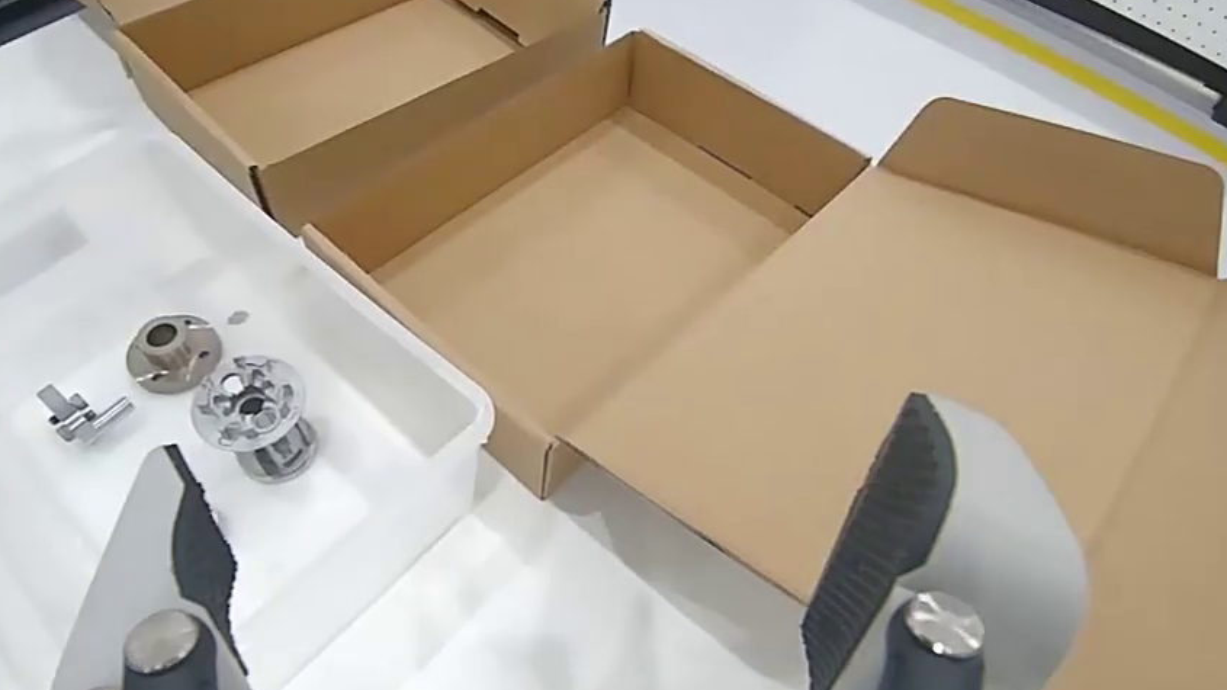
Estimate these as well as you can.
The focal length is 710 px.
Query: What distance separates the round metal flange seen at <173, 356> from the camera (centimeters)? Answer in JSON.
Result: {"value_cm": 41.6}
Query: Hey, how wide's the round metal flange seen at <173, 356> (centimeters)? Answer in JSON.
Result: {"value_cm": 5.6}
